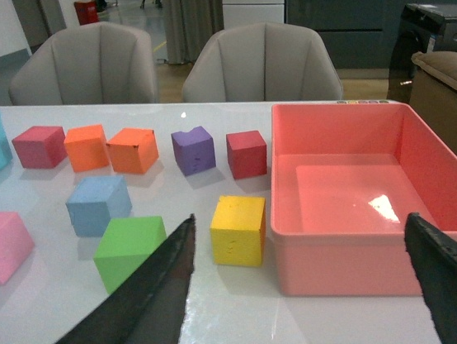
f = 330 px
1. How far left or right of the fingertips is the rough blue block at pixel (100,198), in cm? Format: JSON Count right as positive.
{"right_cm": -22.0}
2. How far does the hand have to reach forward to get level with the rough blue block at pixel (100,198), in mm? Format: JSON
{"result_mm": 265}
